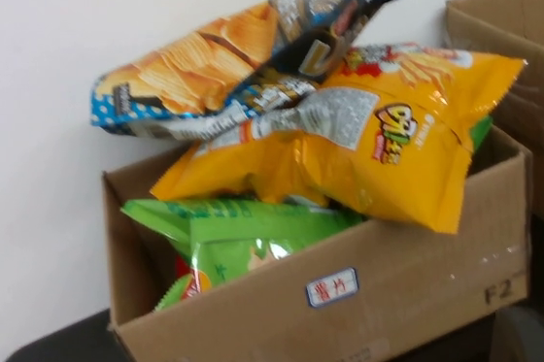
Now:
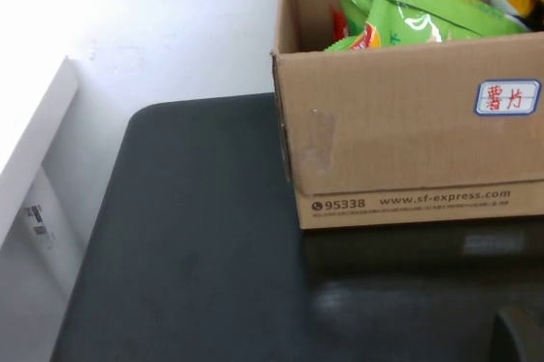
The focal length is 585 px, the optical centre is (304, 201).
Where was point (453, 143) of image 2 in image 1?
[302, 334]
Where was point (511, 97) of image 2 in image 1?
[335, 286]
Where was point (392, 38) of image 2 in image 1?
[219, 269]
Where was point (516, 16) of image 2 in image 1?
[319, 207]
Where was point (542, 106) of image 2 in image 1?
[363, 282]
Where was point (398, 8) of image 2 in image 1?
[216, 244]
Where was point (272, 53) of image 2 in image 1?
[111, 328]
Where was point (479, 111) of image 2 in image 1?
[314, 304]
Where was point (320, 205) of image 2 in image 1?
out of view
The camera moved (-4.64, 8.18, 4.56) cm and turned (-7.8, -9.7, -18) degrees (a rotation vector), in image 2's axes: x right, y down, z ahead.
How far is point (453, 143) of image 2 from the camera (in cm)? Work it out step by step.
Same point in image 1: (302, 334)
Lens distortion: small
With the camera's turn undone = (302, 334) rotated by (7.8, 9.7, 18) degrees = (371, 262)
Shift in y = 262 - 143 = 119 px
Pixels from centre = 262 - 201 = 61 px
Depth = (focal length * move down - pixels from centre * move ahead) / shift = (585 * 8.18 - 61 * 4.56) / 119 = (4785.3 - 278.16) / 119 = 4507.14 / 119 = 37.9 cm
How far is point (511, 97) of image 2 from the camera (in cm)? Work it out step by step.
Same point in image 1: (335, 286)
Lens distortion: small
With the camera's turn undone = (335, 286) rotated by (7.8, 9.7, 18) degrees = (418, 229)
Shift in y = 229 - 97 = 132 px
Pixels from centre = 229 - 201 = 28 px
Depth = (focal length * move down - pixels from centre * move ahead) / shift = (585 * 8.18 - 28 * 4.56) / 132 = (4785.3 - 127.68) / 132 = 4657.62 / 132 = 35.3 cm
